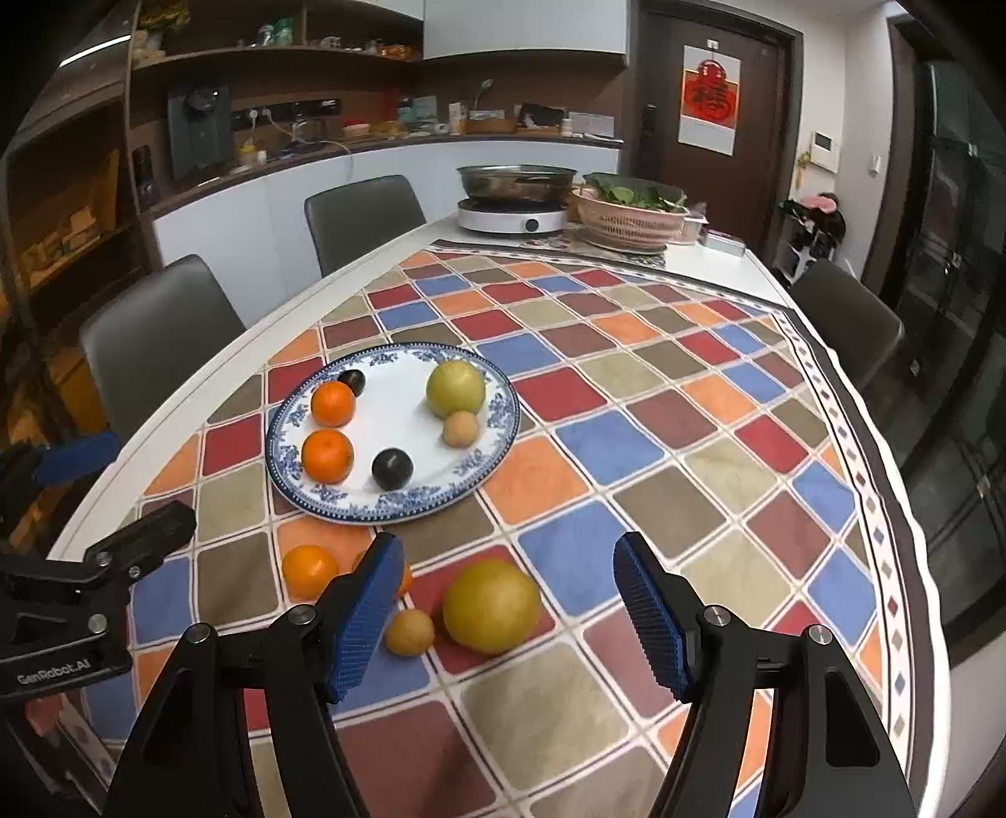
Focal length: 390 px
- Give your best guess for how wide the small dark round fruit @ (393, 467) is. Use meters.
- Around 0.029 m across.
